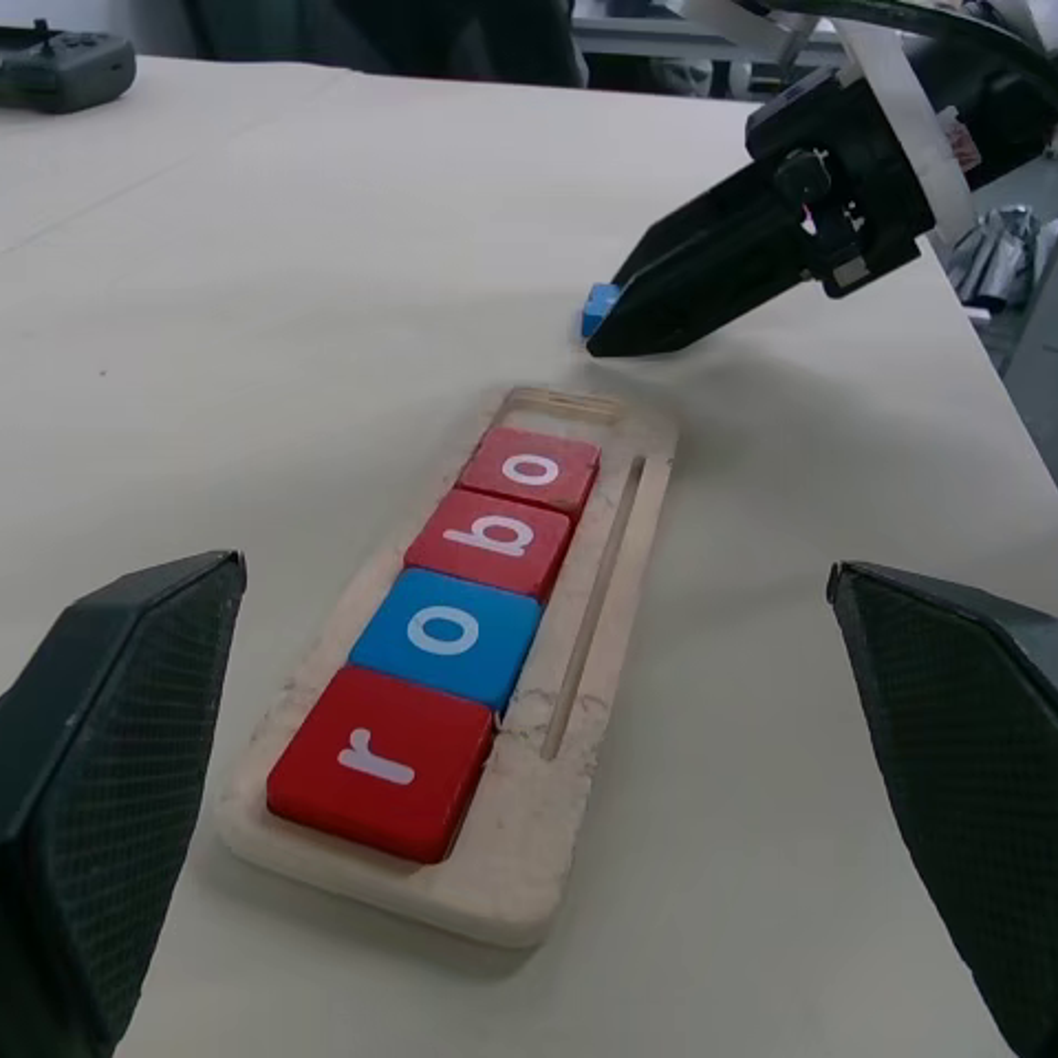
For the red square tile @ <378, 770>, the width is 35 mm.
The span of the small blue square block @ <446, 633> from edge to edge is 34 mm.
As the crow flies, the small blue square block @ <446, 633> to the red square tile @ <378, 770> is 38 mm.
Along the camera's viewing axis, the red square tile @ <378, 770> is 157 mm out.
